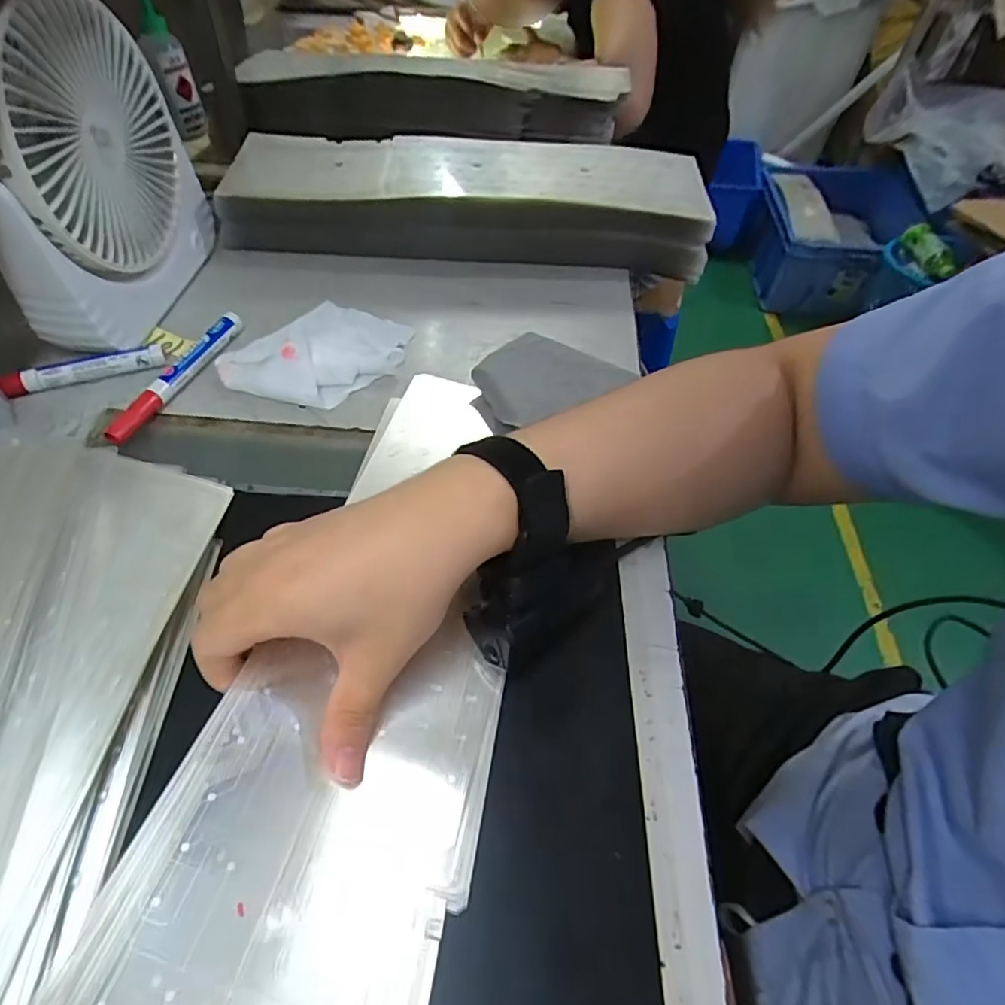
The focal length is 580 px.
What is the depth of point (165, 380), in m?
0.41
